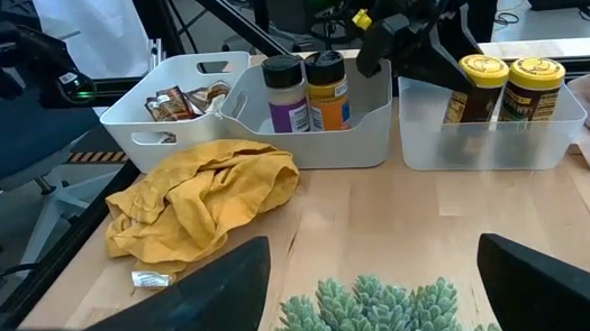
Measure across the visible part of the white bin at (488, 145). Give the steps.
Real span ≈ 17.6 cm
Opposite edges: (400, 123), (582, 123)
Apparent span = 582 − 400 = 182 px
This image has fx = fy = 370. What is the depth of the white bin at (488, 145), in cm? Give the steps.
Depth = focal length × real span / apparent span = 370 × 17.6 / 182 = 35.8 cm
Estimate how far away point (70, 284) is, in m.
0.351
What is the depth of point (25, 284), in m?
0.352
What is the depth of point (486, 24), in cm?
223.7
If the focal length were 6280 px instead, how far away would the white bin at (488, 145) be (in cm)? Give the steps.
Depth = focal length × real span / apparent span = 6280 × 17.6 / 182 = 607.3 cm
